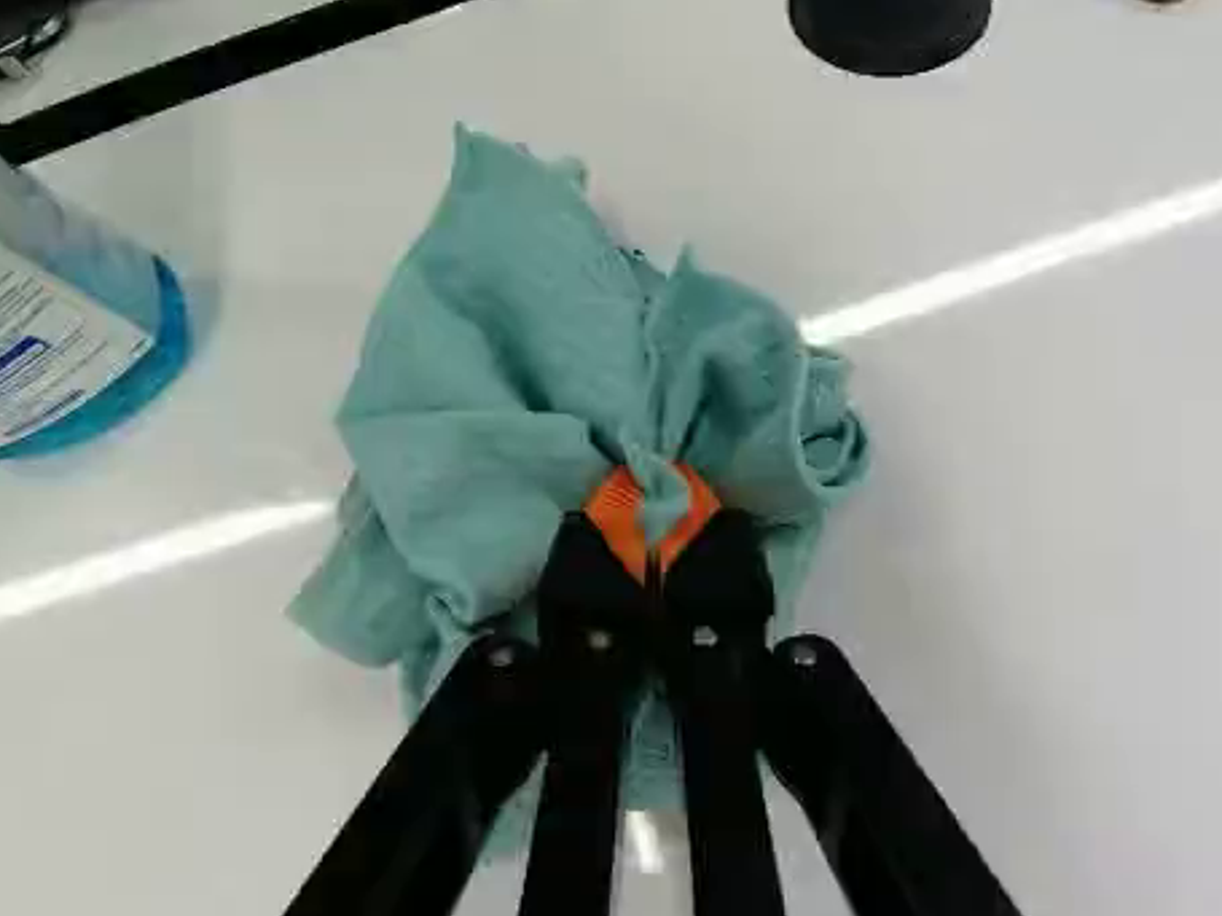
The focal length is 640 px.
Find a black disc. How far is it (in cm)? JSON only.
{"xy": [882, 6], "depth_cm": 29.4}
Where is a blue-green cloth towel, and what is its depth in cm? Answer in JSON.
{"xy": [535, 358], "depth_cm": 15.4}
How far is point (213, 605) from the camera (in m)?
0.225
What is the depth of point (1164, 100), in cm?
26.1
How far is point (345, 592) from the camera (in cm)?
16.8
